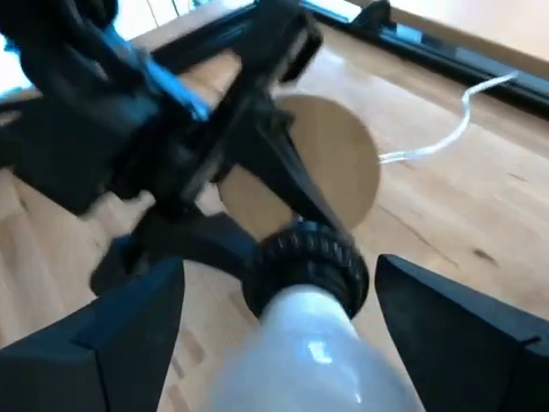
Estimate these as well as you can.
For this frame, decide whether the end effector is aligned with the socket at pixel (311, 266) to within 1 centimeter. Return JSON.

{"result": false}

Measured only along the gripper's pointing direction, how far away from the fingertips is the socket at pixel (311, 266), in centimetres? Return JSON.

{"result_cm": 3.2}

